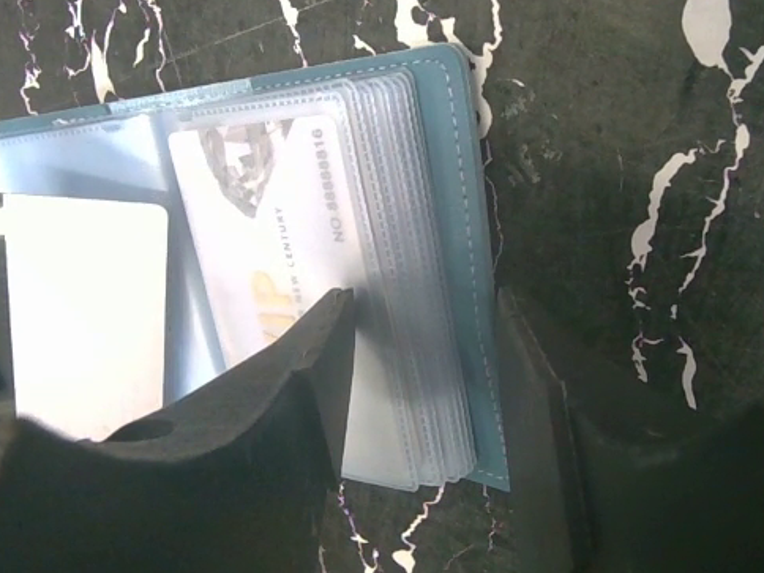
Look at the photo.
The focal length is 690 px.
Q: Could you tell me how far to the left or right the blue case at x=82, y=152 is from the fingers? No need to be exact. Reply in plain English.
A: The left/right gap between the gripper fingers and the blue case at x=82, y=152 measures 9 cm left.
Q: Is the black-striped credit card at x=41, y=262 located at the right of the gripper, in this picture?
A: No
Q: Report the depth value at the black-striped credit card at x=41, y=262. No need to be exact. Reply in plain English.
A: The camera depth at the black-striped credit card at x=41, y=262 is 16 cm.
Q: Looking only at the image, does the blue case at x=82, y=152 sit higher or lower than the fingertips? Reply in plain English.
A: In the image, the blue case at x=82, y=152 appears higher than the fingertips.
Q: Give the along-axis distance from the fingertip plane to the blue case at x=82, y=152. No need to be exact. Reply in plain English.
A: Along the tool axis, the blue case at x=82, y=152 sits beyond the tool tip by 5 cm.
